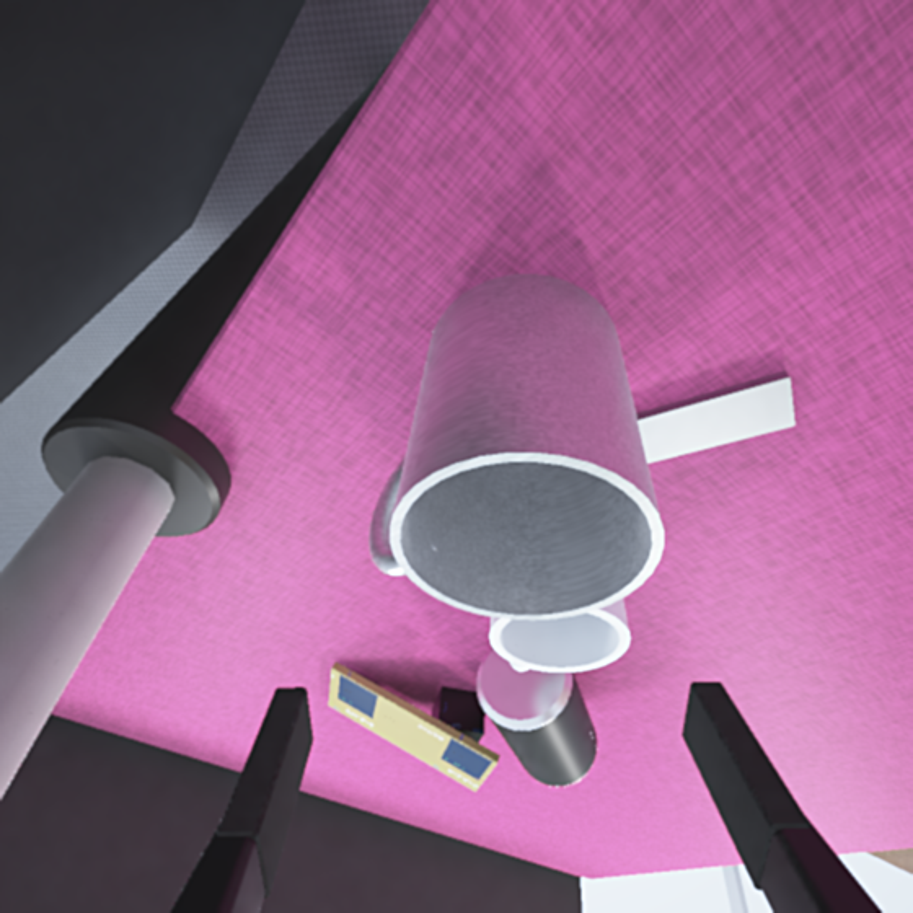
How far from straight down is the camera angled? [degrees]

about 44 degrees

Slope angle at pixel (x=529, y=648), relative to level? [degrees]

about 89 degrees

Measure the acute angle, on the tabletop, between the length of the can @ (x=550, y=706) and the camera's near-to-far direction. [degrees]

about 23 degrees

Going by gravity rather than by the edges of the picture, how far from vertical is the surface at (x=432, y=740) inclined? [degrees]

about 70 degrees

